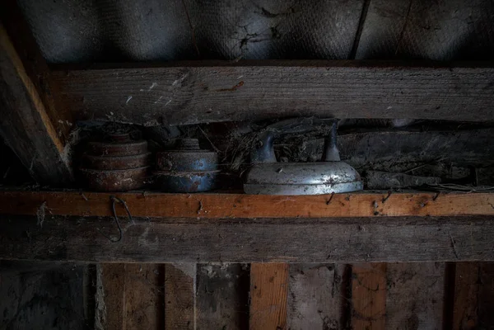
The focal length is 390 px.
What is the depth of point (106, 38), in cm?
69.2
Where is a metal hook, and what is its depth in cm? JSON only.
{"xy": [117, 218], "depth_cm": 69.6}
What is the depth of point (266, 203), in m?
0.67
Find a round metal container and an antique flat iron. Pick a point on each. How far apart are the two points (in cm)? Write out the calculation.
Round metal container: at (114, 179), depth ~ 69.5 cm
Antique flat iron: at (299, 172), depth ~ 66.9 cm
Offset across the image ~ 32.3 cm
Depth offset = 69.5 - 66.9 = 2.6 cm
Straight-line distance = sqrt(offset across the image**2 + depth offset**2) = sqrt(32.3**2 + 2.6**2) = 32.4 cm
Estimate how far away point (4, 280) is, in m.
0.83
